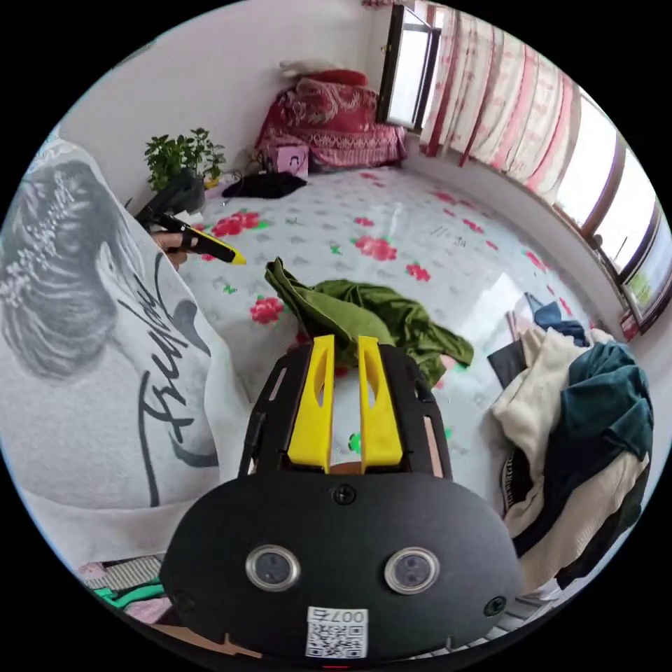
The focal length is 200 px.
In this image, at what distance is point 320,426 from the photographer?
69mm

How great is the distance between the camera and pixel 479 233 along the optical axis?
800 millimetres

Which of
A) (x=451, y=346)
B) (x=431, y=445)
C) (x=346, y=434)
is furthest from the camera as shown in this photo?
(x=451, y=346)

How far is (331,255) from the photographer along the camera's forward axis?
1.762 feet

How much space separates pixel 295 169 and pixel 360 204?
1.774 ft

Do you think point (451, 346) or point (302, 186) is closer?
point (451, 346)

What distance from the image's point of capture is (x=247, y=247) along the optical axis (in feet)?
1.750

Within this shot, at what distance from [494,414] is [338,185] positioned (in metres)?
1.212

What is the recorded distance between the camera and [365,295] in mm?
425

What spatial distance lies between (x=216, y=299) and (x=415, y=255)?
23.86 inches

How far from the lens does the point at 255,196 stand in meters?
0.738

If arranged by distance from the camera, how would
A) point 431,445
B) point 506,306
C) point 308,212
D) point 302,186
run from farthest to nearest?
point 302,186 > point 308,212 > point 506,306 > point 431,445

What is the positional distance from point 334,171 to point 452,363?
4.486 feet

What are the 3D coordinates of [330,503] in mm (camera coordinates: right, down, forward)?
(-2, 42, 42)

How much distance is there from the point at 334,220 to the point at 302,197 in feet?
0.951

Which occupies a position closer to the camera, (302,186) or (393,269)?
(393,269)

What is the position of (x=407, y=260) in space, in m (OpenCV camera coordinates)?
(0.219, -0.263, 0.564)

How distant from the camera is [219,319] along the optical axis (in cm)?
39.5

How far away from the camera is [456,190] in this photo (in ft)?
3.798

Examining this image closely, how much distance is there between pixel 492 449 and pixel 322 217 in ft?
2.871

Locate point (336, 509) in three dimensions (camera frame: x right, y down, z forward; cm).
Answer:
(0.0, 4.3, 4.1)

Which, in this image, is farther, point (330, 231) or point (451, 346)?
point (330, 231)

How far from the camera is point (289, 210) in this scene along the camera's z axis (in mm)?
672
